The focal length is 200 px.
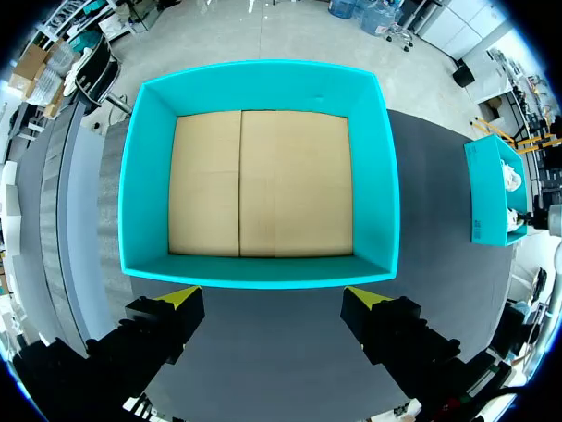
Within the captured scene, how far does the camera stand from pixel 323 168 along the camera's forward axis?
35.0 cm

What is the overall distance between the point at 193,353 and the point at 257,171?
43.2 centimetres

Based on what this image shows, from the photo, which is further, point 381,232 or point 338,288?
point 338,288

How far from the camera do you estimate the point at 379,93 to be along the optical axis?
22.0 cm

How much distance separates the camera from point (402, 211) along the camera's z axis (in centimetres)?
35.8

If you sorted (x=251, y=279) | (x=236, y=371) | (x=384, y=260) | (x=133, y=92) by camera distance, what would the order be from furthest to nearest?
(x=133, y=92) → (x=236, y=371) → (x=384, y=260) → (x=251, y=279)

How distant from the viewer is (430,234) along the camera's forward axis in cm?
36.1

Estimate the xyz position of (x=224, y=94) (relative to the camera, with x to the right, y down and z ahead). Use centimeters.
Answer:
(-9.6, -20.2, 28.6)

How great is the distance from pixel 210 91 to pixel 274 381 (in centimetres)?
62.4

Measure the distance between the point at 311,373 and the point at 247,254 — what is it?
334 mm

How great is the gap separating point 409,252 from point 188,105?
544mm

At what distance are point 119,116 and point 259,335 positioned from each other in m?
0.854

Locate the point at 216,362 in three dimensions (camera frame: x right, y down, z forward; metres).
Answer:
(-0.145, 0.347, 0.332)

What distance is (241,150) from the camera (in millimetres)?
344

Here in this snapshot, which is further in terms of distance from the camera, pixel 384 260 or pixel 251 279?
pixel 384 260

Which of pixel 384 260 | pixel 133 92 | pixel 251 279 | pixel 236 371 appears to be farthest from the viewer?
pixel 133 92

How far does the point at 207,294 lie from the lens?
0.337m

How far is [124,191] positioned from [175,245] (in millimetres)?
159

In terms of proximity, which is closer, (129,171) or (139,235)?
(129,171)

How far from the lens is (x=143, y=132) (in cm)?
23.5

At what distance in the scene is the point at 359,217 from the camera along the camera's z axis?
326 millimetres

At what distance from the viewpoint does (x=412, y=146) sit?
36.5 cm

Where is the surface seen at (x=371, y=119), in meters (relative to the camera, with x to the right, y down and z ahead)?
(0.140, -0.141, 0.257)
